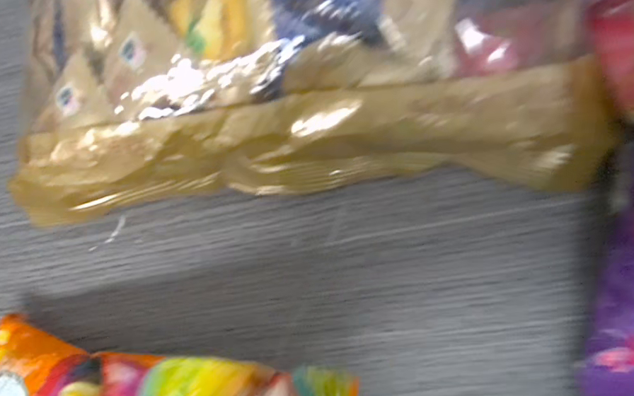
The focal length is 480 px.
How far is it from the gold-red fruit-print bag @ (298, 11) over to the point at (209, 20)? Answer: The distance from the gold-red fruit-print bag @ (298, 11) to the point at (209, 20) is 2.7 cm.
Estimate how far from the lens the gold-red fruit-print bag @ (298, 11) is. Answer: The camera depth at the gold-red fruit-print bag @ (298, 11) is 14.8 cm.
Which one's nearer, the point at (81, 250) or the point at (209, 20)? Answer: Of the point at (81, 250) and the point at (209, 20), nearest the camera position is the point at (209, 20).
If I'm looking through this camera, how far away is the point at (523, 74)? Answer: Seen from the camera, the point at (523, 74) lies at a depth of 16.0 cm.
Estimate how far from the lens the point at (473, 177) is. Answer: Measured from the camera, the point at (473, 177) is 18.5 cm away.
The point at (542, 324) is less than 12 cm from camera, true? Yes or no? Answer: No
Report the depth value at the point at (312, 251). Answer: In camera coordinates, the point at (312, 251) has a depth of 18.2 cm.
